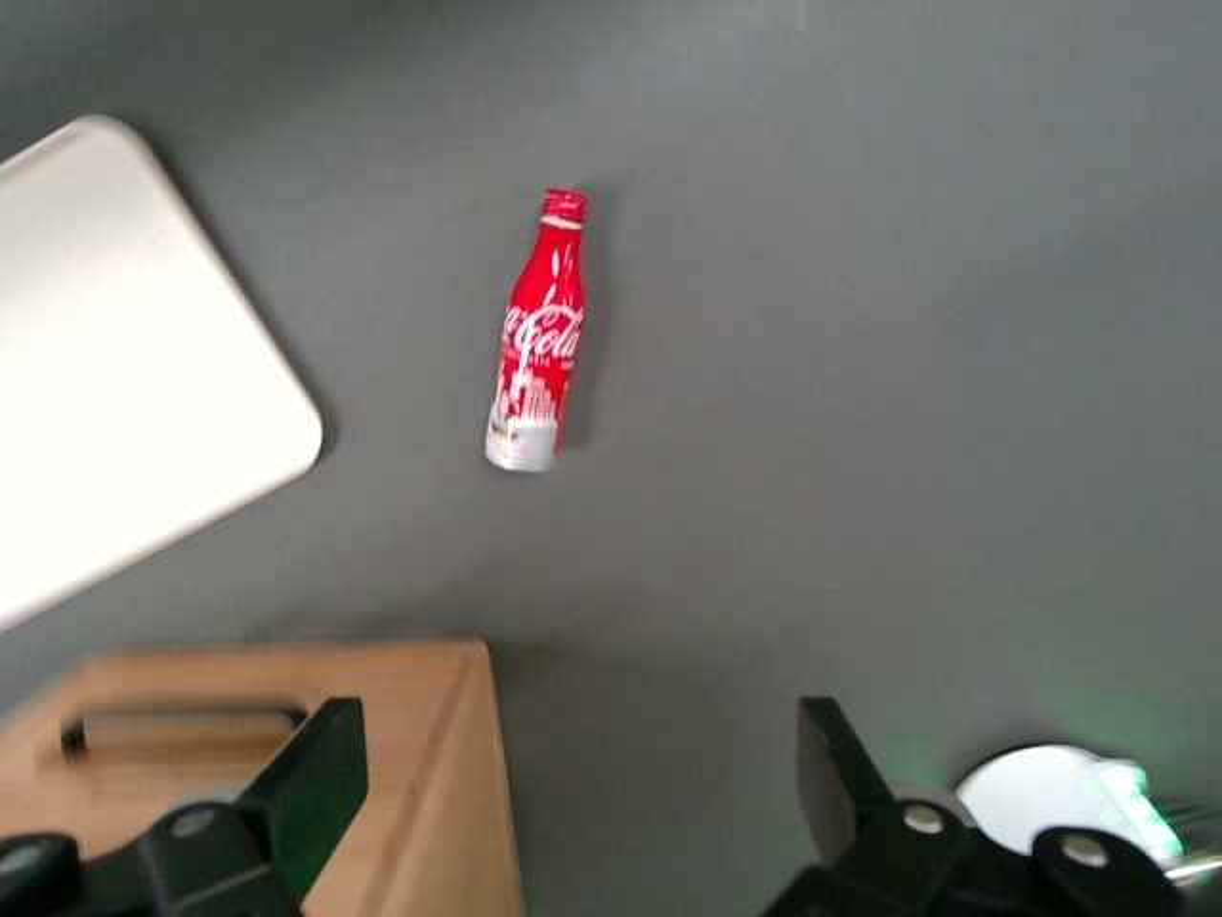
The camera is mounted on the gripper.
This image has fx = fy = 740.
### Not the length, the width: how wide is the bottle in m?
0.048 m.

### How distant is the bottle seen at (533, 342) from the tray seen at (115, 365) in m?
0.316 m.

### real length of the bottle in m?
0.184 m.

